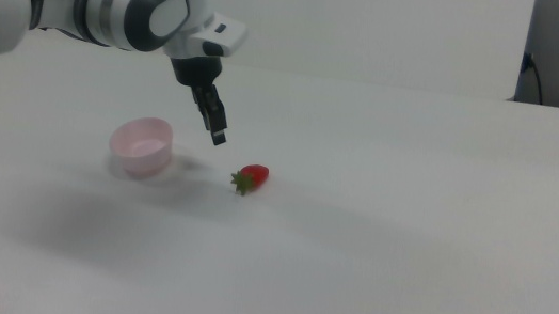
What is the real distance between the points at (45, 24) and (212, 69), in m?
0.257
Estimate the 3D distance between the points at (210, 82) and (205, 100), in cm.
3.0
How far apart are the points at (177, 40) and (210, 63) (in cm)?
7.0
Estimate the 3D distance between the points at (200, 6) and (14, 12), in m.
0.314
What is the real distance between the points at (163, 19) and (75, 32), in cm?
13.7
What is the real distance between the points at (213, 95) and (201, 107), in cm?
3.7
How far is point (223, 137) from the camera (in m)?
1.042
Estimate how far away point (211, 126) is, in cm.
99.6
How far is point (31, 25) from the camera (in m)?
0.834
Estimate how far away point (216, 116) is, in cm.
98.3
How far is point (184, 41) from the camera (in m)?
0.926
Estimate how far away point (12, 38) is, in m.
0.678
